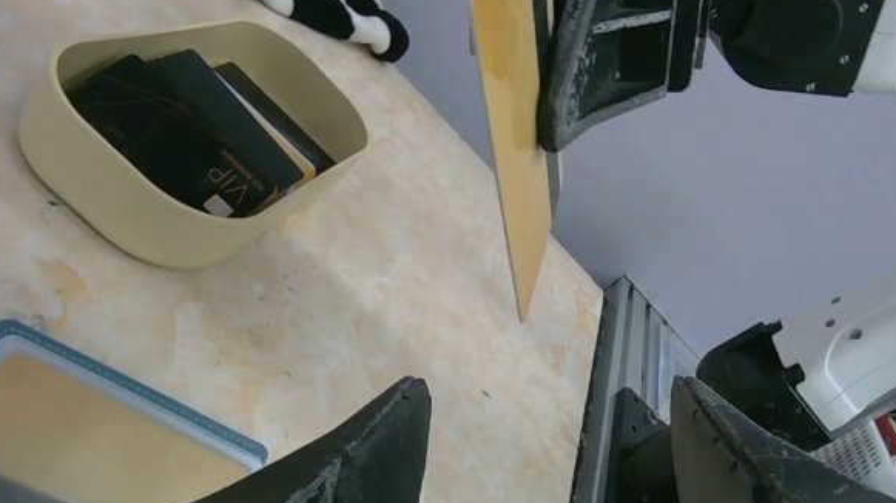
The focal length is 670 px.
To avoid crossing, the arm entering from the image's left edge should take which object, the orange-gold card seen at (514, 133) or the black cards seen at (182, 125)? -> the black cards
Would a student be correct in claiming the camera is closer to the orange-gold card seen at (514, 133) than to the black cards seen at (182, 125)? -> yes
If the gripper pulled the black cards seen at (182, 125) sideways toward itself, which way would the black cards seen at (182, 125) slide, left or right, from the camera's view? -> right
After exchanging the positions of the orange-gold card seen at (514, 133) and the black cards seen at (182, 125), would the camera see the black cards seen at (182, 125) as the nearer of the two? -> yes
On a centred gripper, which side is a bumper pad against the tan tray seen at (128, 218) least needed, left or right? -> right
